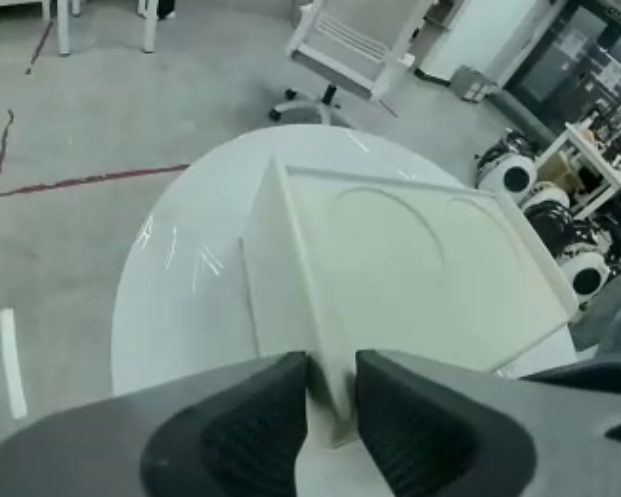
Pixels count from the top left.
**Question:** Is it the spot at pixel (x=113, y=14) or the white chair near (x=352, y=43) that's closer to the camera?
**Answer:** white chair near (x=352, y=43)

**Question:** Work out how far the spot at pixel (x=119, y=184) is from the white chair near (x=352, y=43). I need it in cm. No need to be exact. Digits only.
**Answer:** 114

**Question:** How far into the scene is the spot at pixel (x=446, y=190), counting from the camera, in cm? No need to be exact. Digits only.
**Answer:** 18

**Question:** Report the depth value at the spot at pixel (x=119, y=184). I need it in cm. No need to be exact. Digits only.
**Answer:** 99

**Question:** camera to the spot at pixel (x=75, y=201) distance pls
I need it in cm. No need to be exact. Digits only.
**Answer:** 88

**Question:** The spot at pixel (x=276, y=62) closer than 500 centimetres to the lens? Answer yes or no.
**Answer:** Yes

